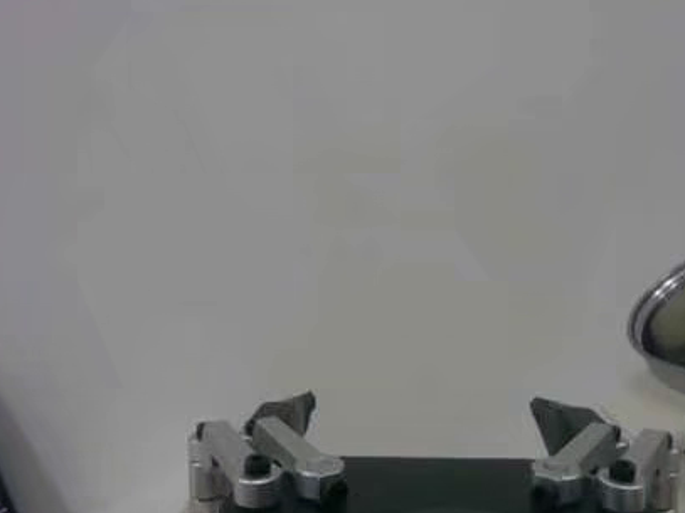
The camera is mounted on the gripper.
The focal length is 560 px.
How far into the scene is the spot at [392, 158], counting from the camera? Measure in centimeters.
Around 64.4 cm.
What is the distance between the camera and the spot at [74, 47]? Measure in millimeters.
Somewhere near 671 mm.
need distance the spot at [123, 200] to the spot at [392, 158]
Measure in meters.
roughly 0.322 m
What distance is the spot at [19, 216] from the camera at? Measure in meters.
That's 0.701 m.
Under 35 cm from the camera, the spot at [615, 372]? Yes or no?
no
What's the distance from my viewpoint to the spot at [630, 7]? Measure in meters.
I'd say 0.596 m.
